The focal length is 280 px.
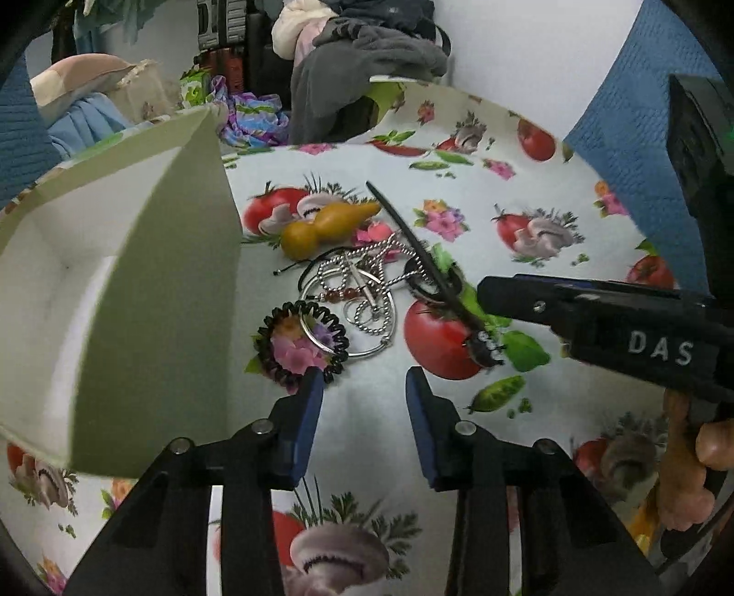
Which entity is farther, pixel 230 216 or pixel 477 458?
pixel 230 216

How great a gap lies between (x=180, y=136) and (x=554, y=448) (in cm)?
22.2

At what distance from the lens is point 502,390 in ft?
0.57

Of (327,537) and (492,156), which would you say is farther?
(492,156)

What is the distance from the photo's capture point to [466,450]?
68 millimetres

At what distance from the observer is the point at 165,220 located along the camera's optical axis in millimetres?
82

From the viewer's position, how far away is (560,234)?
0.26m

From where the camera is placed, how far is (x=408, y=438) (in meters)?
0.15

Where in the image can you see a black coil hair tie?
(303, 344)

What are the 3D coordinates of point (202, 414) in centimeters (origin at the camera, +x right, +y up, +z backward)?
(-7.2, -5.0, -10.4)

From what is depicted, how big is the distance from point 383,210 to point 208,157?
16.1 centimetres

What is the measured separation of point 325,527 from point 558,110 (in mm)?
671

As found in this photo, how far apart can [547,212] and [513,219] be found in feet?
0.19

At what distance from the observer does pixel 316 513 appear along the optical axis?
119 mm

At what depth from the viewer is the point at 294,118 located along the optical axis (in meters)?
0.69

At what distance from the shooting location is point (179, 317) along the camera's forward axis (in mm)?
94

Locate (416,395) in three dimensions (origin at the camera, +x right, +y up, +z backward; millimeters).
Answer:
(19, -34, -99)

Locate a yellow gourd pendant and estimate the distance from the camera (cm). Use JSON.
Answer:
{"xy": [321, 227], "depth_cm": 19.2}

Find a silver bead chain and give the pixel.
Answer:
(384, 287)

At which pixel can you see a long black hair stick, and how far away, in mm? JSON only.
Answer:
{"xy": [442, 285], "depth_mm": 187}

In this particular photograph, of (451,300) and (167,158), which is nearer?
(167,158)

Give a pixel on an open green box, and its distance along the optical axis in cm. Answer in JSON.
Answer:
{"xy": [160, 275], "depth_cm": 8.0}
